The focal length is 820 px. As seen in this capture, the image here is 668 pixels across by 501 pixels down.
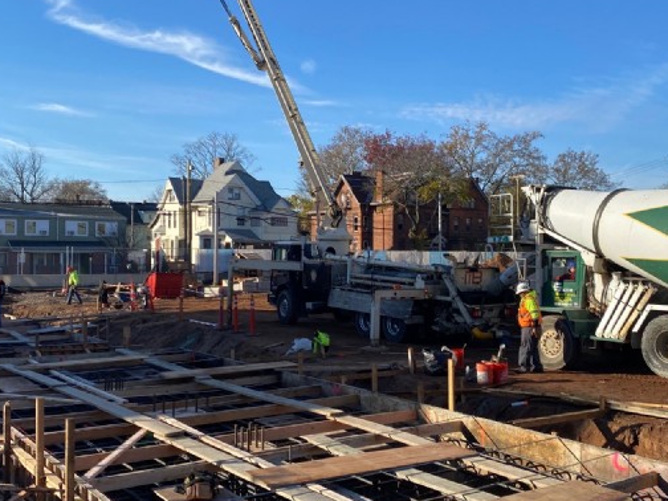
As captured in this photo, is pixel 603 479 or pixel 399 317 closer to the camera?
pixel 603 479

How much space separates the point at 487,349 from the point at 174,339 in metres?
8.83

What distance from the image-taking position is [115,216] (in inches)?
2381

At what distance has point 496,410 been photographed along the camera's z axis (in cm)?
1236

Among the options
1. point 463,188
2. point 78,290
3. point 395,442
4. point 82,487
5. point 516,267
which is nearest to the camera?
point 82,487

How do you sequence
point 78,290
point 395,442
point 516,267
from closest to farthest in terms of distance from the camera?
point 395,442, point 516,267, point 78,290

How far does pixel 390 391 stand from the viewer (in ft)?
46.5

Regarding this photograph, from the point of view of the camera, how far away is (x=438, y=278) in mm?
18890

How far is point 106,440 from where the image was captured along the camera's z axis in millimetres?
10371

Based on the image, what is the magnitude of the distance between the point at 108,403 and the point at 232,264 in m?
11.5

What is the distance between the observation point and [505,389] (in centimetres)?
1291

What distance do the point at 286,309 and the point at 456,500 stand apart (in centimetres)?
1634

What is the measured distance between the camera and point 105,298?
30.0m

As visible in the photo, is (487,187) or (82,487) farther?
(487,187)

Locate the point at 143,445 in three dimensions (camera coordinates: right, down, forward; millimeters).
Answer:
(-2203, 2271, 9636)

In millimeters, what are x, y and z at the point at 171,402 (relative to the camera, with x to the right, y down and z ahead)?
(-2260, 2119, 11570)

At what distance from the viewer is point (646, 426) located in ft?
34.7

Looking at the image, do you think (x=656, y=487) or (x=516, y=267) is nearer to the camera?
(x=656, y=487)

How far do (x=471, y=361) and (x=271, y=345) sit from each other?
488cm

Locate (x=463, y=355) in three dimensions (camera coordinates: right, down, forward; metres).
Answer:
(2.48, 2.02, 15.66)

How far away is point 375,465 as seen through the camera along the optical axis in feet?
25.2

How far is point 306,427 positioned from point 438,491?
214 cm

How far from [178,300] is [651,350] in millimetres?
23127
